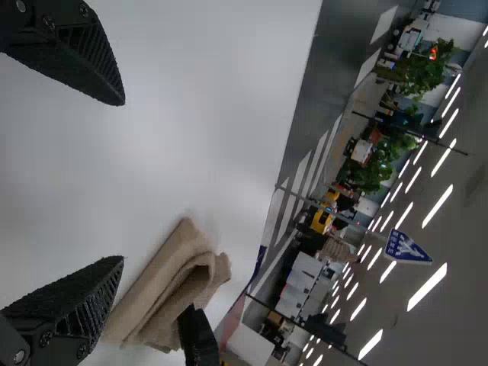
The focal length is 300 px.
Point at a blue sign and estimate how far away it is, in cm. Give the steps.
Position in the image: (408, 247)
Edges: (386, 241), (430, 258)
Span in pixels = sqrt((430 - 386)^2 + (258 - 241)^2) = 47 px
Physical span: about 50.3 cm
Distance from the camera = focal length * physical span / span in pixels = 300 * 50.3 / 47 = 321.1 cm
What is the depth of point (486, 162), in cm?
492.2
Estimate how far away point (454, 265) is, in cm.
454.3
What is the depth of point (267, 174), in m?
0.682
